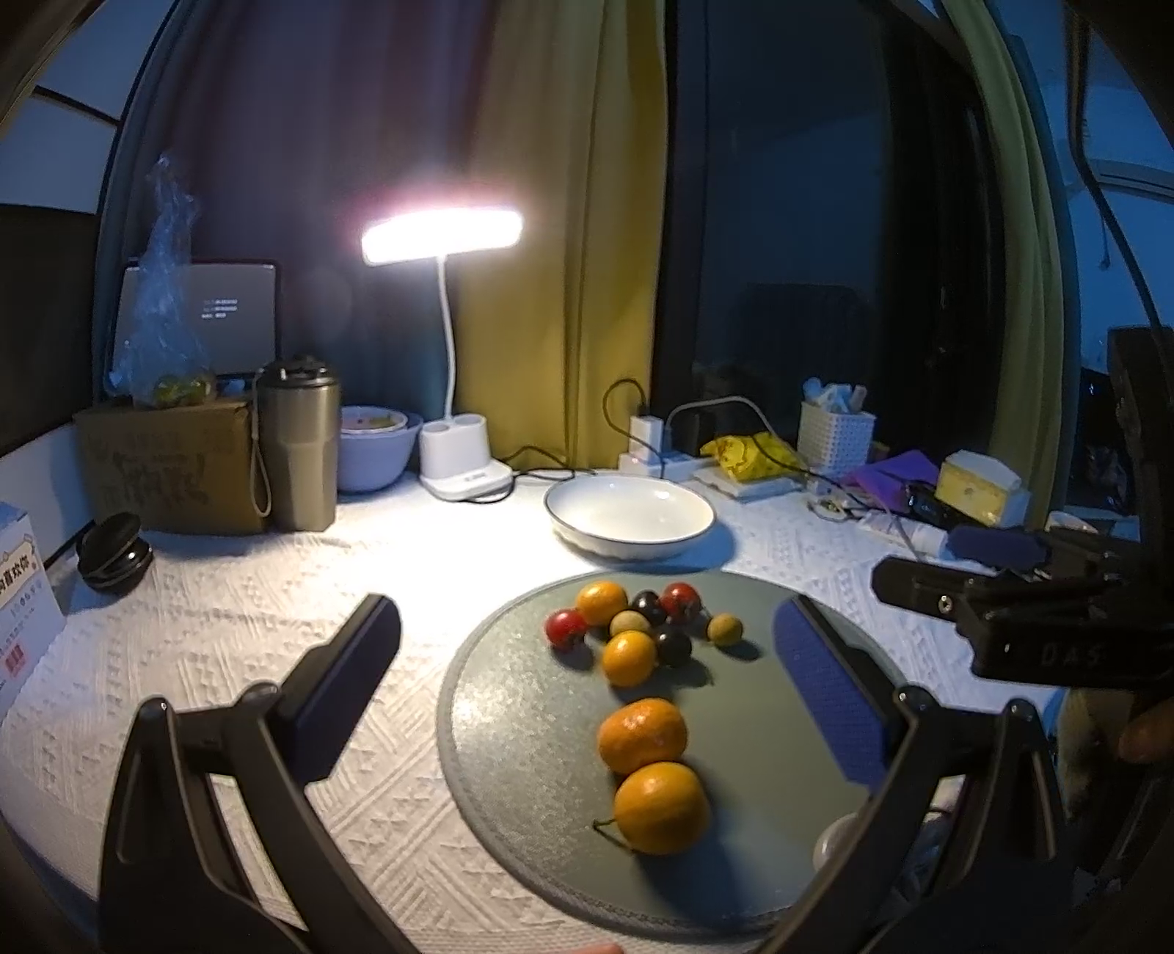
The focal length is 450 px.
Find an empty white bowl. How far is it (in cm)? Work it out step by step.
Location: (629, 514)
Opposite edges: (545, 507), (711, 529)
Span in pixels = sqrt((711 - 545)^2 + (529 - 507)^2) = 167 px
Physical span: about 17.1 cm
Depth = focal length * physical span / span in pixels = 450 * 17.1 / 167 = 46.1 cm
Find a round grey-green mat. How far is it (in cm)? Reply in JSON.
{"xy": [529, 734], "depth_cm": 21.1}
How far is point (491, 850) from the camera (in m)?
0.141
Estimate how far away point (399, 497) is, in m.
0.492
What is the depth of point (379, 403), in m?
0.563
